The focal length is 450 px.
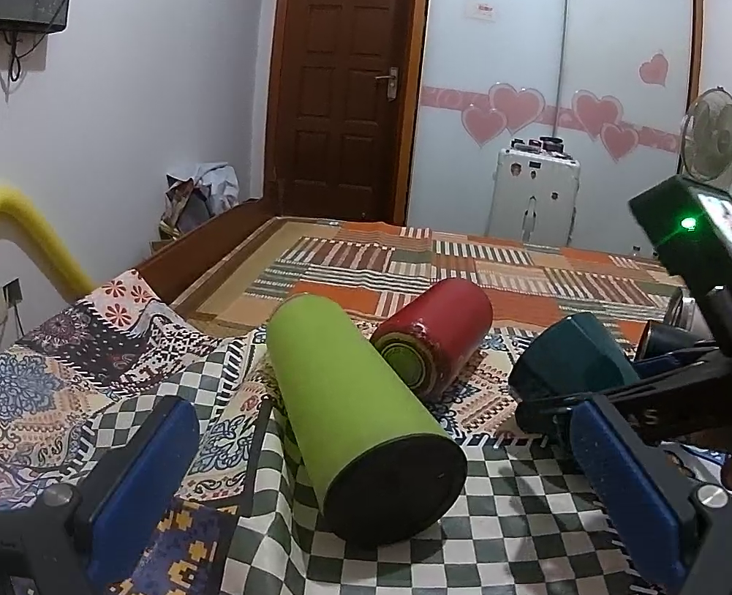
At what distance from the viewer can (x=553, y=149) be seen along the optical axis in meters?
1.795

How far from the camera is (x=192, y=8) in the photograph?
1.632 meters

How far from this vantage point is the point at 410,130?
81.34 inches

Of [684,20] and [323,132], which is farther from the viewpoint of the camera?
[323,132]

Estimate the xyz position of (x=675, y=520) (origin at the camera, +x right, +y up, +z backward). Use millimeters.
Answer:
(55, -42, -60)

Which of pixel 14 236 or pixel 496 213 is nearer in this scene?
pixel 14 236

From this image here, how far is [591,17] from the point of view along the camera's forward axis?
1.717 meters

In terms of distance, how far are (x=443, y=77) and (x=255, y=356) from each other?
201.9 centimetres

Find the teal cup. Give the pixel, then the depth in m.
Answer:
[575, 364], 0.231 m

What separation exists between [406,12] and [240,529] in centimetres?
285.9

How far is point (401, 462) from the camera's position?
168 mm

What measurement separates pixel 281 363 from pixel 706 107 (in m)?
2.017

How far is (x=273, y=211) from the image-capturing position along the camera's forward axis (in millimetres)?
1415

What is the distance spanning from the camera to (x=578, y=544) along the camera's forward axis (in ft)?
0.583

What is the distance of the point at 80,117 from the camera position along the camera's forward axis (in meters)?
1.133

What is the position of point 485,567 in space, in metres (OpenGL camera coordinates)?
(0.052, -0.122, -0.171)

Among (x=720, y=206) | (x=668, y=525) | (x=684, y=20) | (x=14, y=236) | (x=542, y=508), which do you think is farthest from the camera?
(x=684, y=20)

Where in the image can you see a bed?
[458,268]

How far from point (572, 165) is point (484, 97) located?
1.968 feet
